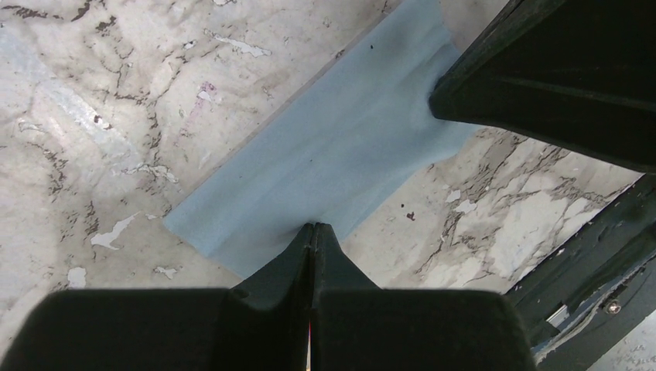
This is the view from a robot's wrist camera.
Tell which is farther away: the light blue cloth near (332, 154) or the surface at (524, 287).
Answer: surface at (524, 287)
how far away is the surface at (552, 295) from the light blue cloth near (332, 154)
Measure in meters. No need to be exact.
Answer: 0.19
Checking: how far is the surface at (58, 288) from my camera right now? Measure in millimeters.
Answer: 129
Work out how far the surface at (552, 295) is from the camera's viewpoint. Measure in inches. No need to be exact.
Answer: 9
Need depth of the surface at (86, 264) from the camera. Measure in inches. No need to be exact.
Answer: 5
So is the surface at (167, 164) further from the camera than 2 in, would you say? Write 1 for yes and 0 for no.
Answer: 1
